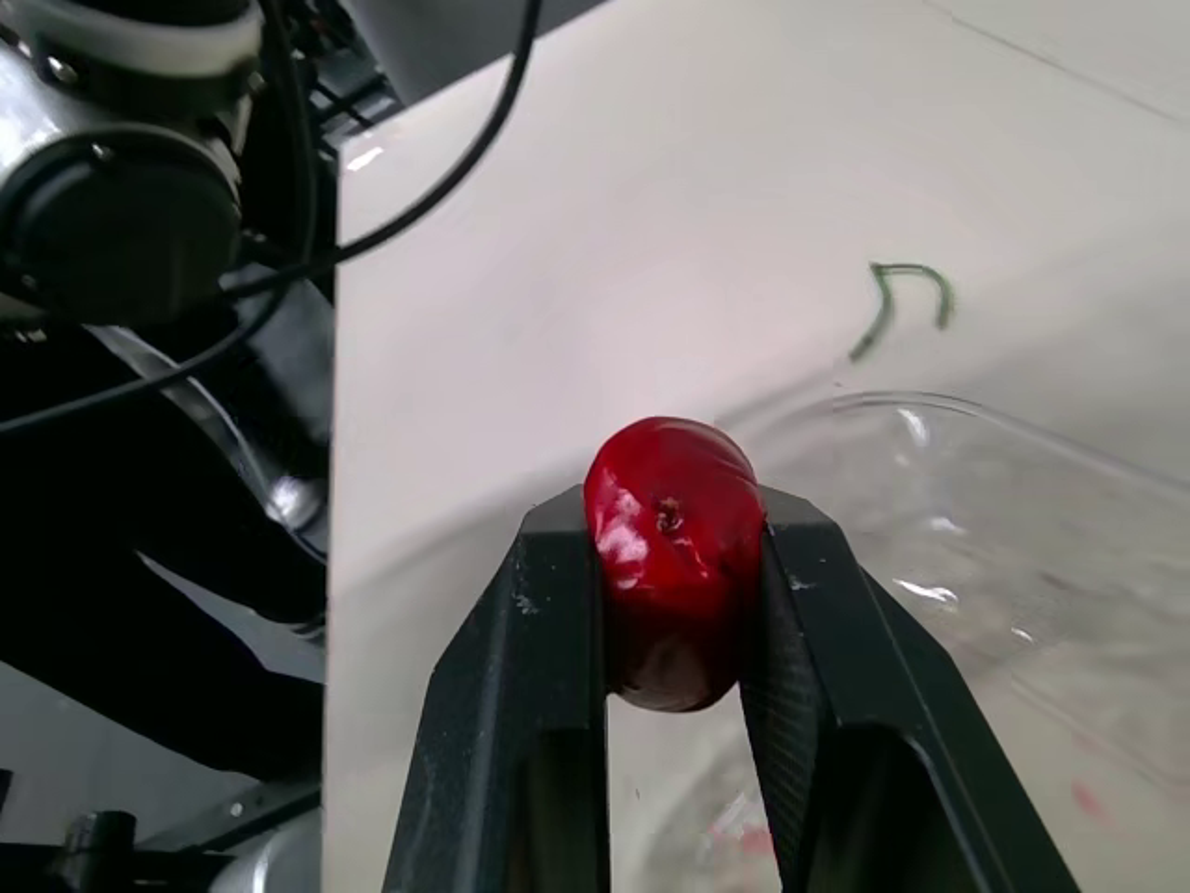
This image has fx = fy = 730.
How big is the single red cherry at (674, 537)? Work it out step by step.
Physical span: about 3.2 cm
Endpoints: (674, 419), (674, 711)
Span in pixels = 711 - 419 = 292 px
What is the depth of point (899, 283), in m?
0.28
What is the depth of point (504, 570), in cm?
7.1
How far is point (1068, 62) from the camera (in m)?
0.32
